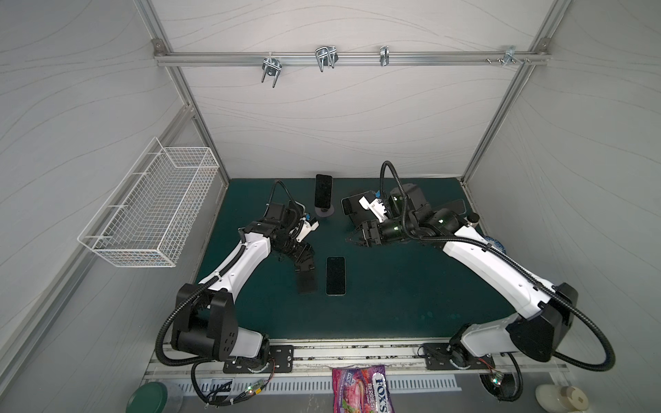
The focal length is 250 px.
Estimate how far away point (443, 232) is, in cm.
51.0
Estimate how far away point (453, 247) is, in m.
0.51
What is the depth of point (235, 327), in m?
0.46
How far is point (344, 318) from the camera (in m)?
0.87
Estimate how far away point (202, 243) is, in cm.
106.7
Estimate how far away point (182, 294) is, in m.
0.43
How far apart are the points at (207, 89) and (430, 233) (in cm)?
91.3
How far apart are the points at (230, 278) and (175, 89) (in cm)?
77.8
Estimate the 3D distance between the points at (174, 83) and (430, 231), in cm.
96.1
